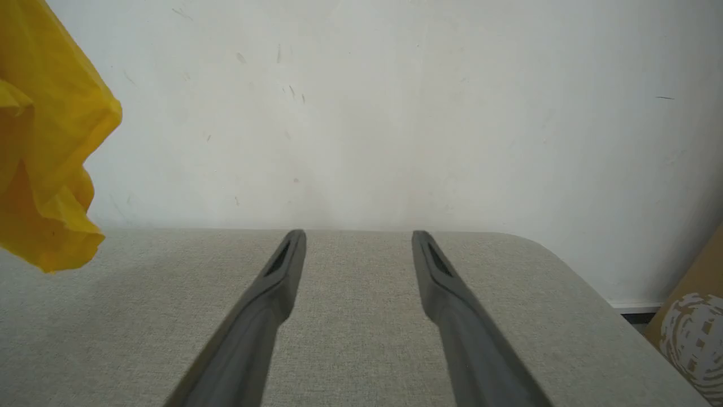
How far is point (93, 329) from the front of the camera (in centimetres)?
24.9

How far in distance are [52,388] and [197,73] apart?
0.44 meters

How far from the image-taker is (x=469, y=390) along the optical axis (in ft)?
0.20

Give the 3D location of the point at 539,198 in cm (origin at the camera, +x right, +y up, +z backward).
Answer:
(35.8, 0.7, -54.8)

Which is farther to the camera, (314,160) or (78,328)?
(314,160)

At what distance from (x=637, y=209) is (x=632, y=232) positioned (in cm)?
5.7

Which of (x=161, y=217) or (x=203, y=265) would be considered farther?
(x=161, y=217)

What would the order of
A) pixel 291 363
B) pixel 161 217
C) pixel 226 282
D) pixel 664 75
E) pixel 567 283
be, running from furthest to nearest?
pixel 161 217, pixel 664 75, pixel 567 283, pixel 226 282, pixel 291 363

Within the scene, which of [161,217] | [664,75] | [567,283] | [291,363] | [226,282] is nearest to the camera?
[291,363]

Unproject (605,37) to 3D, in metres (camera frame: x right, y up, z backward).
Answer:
(0.389, 0.260, -0.418)

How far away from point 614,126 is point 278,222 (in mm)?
657

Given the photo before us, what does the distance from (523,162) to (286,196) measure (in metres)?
0.46

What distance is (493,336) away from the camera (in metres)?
0.06

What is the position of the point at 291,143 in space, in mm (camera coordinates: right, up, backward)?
(-123, 107, -506)

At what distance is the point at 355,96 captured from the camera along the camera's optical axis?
46.9cm

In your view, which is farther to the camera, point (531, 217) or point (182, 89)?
point (531, 217)

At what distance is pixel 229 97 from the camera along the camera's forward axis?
472 mm

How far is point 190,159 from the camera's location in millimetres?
522

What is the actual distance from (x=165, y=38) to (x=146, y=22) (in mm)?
35

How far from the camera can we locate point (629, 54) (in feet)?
1.40

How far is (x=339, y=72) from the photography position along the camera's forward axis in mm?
452

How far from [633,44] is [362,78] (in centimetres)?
43.9

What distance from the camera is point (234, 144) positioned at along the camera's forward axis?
0.51 meters
